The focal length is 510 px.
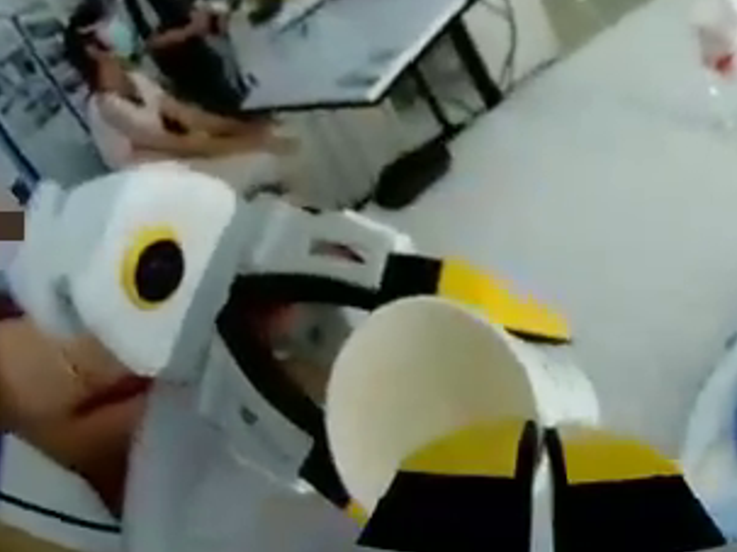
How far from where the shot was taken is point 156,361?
0.585 feet

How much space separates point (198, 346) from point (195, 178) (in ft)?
0.208

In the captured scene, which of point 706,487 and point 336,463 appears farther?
point 706,487

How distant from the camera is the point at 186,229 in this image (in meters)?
0.171

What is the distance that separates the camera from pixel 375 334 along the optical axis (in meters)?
0.155

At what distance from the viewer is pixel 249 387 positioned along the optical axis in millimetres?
191

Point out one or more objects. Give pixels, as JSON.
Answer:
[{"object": "water bottle", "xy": [728, 30]}]

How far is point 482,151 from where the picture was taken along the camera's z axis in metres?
0.555

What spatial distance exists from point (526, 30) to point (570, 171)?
67.01 inches

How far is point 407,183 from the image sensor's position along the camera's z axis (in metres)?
0.563

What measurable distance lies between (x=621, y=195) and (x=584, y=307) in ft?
0.383

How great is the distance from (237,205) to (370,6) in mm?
592

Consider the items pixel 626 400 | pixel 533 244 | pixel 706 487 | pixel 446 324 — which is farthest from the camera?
pixel 533 244

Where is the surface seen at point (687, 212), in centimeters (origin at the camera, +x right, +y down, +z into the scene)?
(24.5, -4.5, 34.3)

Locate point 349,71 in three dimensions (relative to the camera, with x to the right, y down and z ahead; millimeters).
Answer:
(-32, -235, 576)

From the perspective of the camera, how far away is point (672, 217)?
0.350m

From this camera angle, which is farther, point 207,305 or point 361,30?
point 361,30

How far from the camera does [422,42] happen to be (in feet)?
1.726
